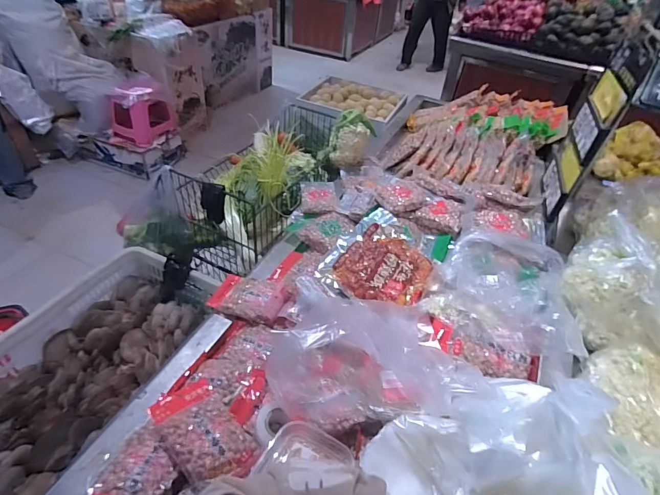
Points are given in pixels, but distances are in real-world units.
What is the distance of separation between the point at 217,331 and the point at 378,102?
1.29m

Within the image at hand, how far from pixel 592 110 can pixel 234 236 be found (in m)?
0.85

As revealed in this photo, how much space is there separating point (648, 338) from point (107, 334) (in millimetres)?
1071

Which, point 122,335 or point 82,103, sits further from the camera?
point 82,103

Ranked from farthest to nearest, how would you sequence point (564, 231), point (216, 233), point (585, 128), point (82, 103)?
point (82, 103) > point (216, 233) > point (564, 231) > point (585, 128)

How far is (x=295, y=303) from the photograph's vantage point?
2.499 ft

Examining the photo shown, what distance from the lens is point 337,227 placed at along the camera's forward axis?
38.27 inches

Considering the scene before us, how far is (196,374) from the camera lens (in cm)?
68.9

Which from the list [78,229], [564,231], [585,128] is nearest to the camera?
[585,128]

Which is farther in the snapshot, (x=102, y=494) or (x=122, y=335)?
(x=122, y=335)

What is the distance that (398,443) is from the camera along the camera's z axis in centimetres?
52.2

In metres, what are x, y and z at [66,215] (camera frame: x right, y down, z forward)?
(-1.316, -0.160, 1.946)

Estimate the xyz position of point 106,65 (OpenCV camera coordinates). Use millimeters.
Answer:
(-1330, -1080, 2312)

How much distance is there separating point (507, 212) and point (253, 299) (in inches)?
22.98

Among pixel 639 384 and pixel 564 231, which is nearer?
pixel 639 384

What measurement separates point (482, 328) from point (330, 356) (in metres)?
0.27

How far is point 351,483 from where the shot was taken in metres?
0.28

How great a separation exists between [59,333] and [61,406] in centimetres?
17.4

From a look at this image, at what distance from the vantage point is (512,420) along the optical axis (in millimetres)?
467

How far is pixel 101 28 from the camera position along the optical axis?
7.615 ft

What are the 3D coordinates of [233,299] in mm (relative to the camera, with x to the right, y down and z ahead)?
(-198, 108, 799)

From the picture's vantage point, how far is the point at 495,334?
2.179ft

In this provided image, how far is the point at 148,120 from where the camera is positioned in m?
2.24
